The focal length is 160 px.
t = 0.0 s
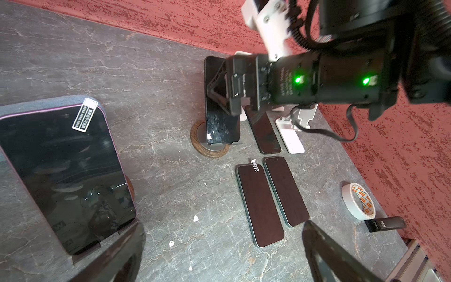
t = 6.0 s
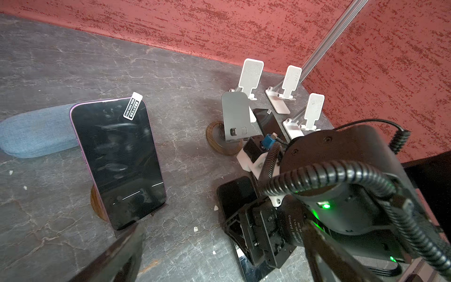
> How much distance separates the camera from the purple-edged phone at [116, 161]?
The camera is 0.182 m from the purple-edged phone at [116, 161].
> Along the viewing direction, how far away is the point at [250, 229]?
That's 0.196 m.
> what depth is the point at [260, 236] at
0.189 m or so.
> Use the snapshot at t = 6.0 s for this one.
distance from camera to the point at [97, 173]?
It's 0.170 m away.
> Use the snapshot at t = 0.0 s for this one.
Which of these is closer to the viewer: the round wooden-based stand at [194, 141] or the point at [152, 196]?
The point at [152, 196], it seems.
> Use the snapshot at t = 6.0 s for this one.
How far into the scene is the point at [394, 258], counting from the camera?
0.120 m, roughly.
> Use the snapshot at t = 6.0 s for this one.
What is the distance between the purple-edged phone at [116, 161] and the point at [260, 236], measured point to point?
Somewhere around 0.186 m.
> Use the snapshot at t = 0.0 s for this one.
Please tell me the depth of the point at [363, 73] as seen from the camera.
0.138 m from the camera.
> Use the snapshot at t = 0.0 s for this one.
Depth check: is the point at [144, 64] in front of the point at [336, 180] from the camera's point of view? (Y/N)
Y.
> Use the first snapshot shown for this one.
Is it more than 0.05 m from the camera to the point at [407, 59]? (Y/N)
Y.
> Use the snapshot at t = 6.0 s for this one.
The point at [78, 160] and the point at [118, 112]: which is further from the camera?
The point at [78, 160] is the more distant one.
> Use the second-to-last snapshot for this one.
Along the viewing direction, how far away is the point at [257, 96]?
It's roughly 0.193 m from the lens.
